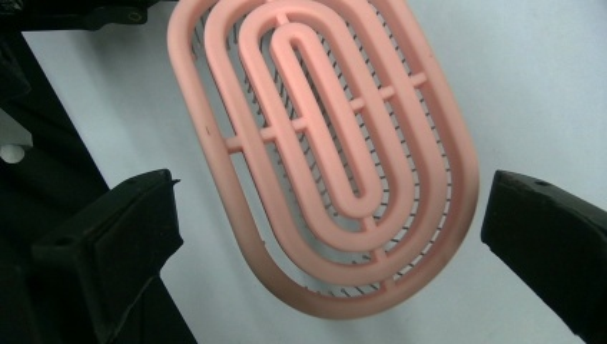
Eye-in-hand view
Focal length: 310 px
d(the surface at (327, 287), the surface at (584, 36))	17.2 cm.
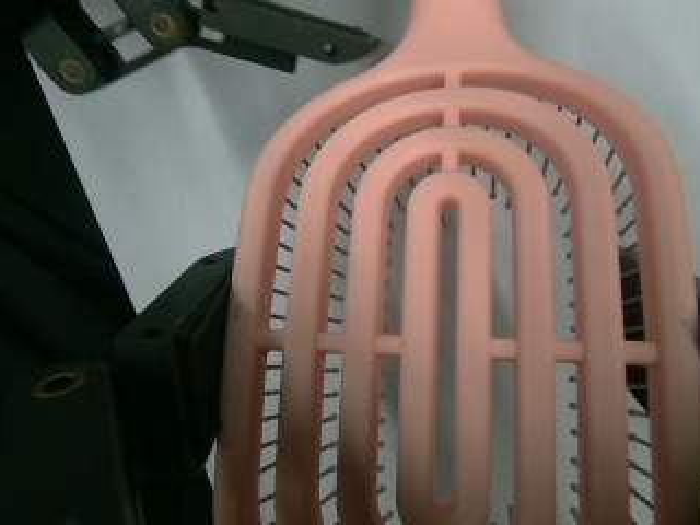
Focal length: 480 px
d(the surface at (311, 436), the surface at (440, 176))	4.4 cm.
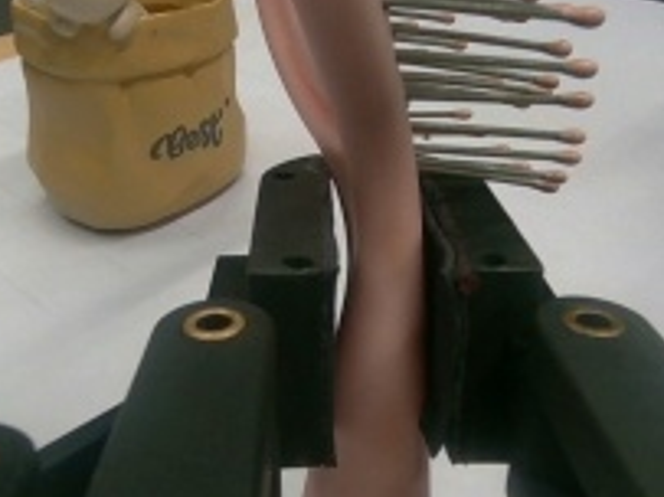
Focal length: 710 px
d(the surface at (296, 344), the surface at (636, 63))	38.2 cm.
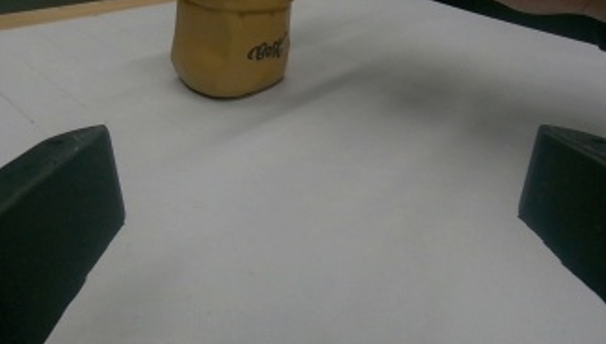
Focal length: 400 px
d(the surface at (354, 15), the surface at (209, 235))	36.8 cm.
